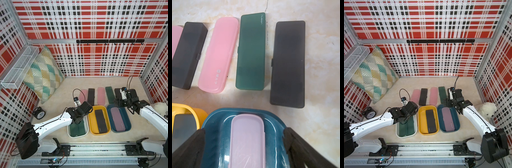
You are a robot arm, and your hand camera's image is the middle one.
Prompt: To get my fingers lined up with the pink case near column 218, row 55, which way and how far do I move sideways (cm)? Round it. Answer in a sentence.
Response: Measured left/right from the fingertips, the pink case near column 218, row 55 sits 8 cm left.

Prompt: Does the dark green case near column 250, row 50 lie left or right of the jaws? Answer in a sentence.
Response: With the gripper as reference, the dark green case near column 250, row 50 sits to the right.

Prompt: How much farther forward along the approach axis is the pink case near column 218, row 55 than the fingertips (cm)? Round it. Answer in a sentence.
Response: For the fingertips to be even with the pink case near column 218, row 55, the arm must advance 22 cm.

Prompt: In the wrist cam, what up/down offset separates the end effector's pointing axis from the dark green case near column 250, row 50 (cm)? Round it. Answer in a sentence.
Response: In the tool frame, the up-or-down offset from the tool line to the dark green case near column 250, row 50 is 5 cm up.

